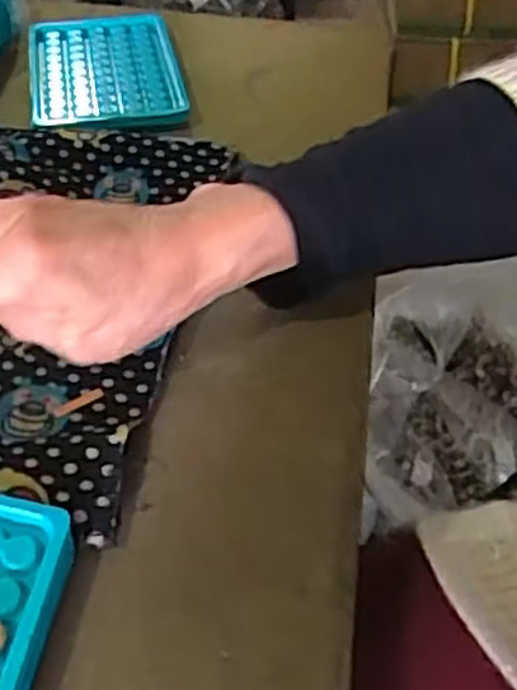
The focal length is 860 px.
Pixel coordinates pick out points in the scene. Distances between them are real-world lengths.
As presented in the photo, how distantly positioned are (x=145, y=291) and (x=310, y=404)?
93 mm

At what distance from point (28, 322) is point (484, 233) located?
20.0 centimetres

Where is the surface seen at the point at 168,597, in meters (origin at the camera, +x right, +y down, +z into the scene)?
(-0.033, 0.085, 0.320)

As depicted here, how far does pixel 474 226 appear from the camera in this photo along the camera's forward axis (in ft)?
1.282

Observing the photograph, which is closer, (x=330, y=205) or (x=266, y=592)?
(x=266, y=592)

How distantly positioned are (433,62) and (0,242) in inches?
65.84

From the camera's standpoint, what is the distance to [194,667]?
0.307 m

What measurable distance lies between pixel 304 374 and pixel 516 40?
1.664 metres

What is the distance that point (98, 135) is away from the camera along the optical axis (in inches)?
18.59

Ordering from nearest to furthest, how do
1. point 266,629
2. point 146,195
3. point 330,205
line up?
point 266,629 < point 330,205 < point 146,195

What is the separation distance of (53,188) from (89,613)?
0.227 m

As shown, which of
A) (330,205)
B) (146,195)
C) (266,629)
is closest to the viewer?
(266,629)

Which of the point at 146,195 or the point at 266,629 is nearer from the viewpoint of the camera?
the point at 266,629

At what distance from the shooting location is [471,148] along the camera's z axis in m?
0.375

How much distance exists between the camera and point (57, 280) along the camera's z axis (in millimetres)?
322

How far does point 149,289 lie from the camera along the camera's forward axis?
13.09 inches

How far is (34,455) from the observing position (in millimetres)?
336

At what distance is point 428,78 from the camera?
185.3 centimetres

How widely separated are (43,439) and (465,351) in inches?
33.34

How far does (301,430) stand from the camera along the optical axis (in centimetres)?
37.4

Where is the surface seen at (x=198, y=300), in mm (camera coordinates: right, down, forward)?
(-24, -18, 347)

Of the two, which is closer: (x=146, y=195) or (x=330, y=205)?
(x=330, y=205)

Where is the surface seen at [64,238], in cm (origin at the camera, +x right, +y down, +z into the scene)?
(-7.4, -4.0, 32.3)
